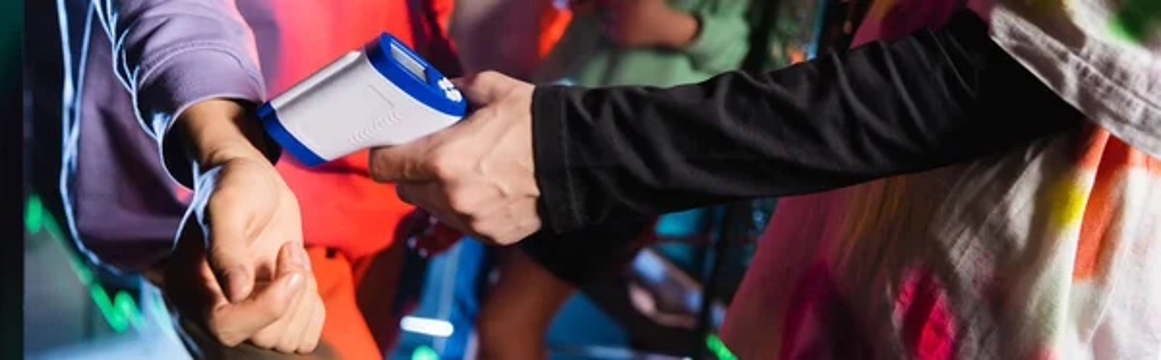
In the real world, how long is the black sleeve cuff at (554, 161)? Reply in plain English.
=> The longest visible dimension of the black sleeve cuff at (554, 161) is 96 mm.
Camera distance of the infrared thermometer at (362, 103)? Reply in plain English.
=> Relative to the camera, the infrared thermometer at (362, 103) sits at a depth of 967 mm.
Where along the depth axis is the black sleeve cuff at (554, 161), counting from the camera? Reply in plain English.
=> Looking through the camera, the black sleeve cuff at (554, 161) is about 926 mm away.
